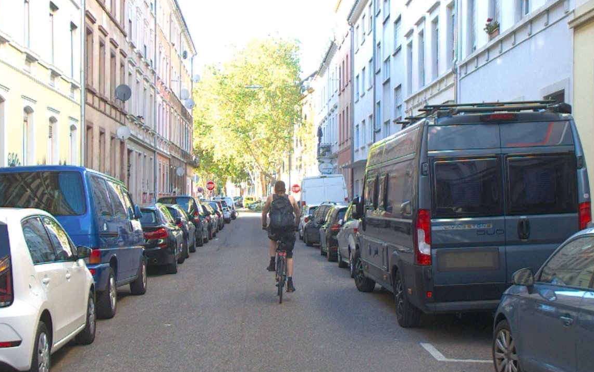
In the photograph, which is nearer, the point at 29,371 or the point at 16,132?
the point at 29,371

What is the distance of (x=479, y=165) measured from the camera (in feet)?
31.3

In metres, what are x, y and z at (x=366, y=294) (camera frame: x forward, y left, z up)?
(13.98, -1.16, -1.71)

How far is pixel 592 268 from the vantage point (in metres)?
5.83

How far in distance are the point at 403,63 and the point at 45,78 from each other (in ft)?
49.9

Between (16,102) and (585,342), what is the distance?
18.1 meters

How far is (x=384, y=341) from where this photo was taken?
9433 millimetres

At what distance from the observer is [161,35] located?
5369cm

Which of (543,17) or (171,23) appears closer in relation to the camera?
(543,17)

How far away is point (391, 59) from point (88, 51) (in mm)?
13048

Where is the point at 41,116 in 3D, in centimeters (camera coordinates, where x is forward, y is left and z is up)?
(2343, 717, 186)

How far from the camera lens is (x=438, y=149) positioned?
945cm

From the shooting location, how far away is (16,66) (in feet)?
68.8

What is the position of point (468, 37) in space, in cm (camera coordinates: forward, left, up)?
(2359, -475, 392)

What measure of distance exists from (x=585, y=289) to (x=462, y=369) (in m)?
2.36

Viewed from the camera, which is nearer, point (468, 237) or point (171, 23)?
point (468, 237)

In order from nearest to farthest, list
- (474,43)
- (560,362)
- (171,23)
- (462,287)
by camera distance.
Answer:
(560,362) → (462,287) → (474,43) → (171,23)

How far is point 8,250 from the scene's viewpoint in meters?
6.57

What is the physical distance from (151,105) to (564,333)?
4472 cm

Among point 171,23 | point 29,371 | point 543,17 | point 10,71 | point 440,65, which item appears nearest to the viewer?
point 29,371

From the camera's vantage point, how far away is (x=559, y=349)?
19.9 feet

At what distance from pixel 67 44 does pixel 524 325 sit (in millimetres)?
22542

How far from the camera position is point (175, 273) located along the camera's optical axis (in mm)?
18051
